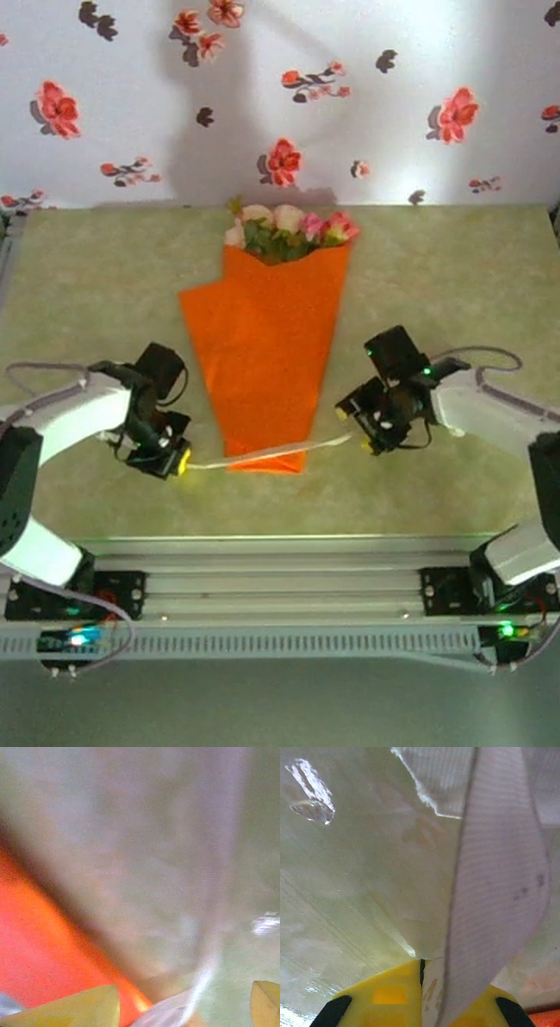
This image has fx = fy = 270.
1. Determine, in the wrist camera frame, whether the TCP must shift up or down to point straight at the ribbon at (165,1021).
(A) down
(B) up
(A) down
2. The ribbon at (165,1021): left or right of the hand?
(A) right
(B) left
(B) left
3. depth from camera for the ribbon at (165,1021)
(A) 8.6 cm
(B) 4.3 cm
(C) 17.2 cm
(C) 17.2 cm
